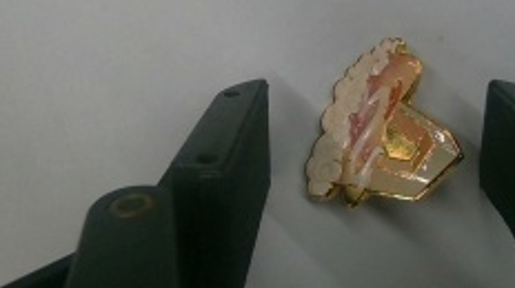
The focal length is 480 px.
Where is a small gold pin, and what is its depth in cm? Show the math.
Position in the image: (385, 153)
Opposite edges: (342, 78), (396, 197)
Size in the image = sqrt((396 - 342)**2 + (197 - 78)**2) = 131 px
True size ~ 2.8 cm
Depth = focal length * true size / size in the image = 480 * 2.8 / 131 = 10.3 cm
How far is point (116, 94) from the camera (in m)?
0.109
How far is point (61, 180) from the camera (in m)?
0.106
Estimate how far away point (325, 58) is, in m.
0.111
